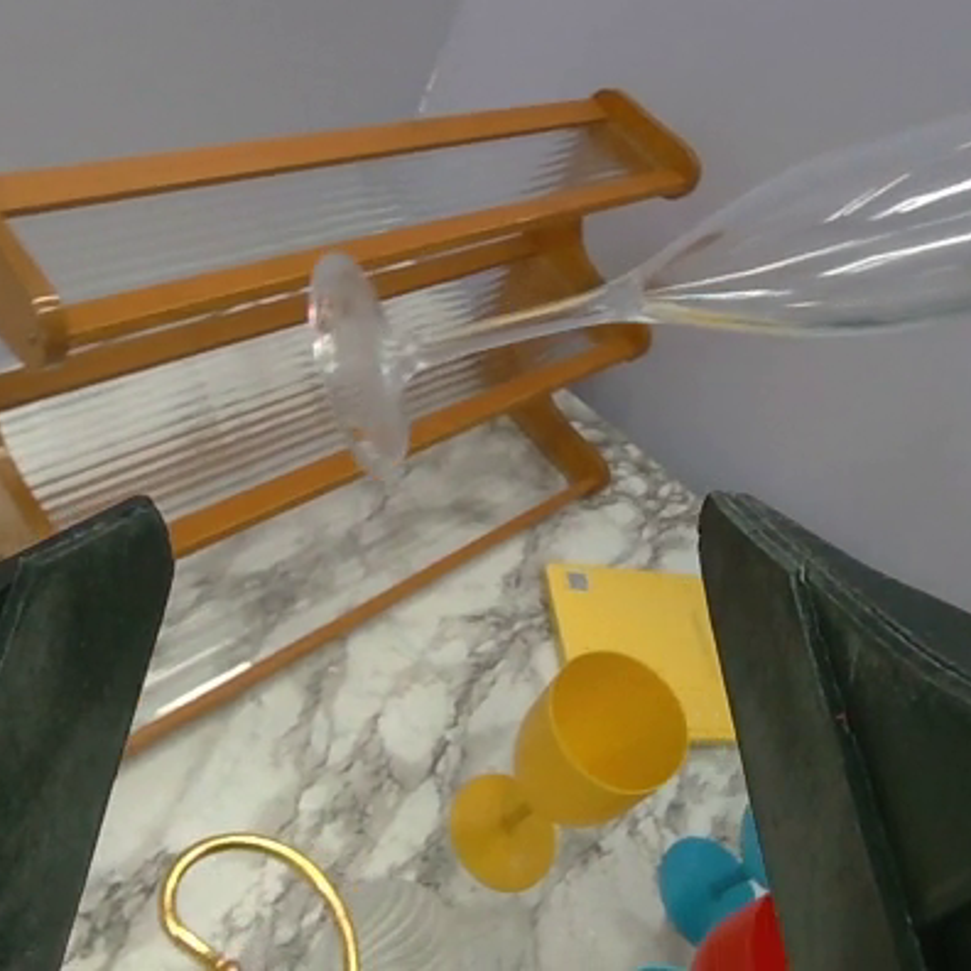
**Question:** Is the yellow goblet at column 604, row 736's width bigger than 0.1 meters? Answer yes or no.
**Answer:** no

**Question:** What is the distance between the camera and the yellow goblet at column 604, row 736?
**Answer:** 57.6 centimeters

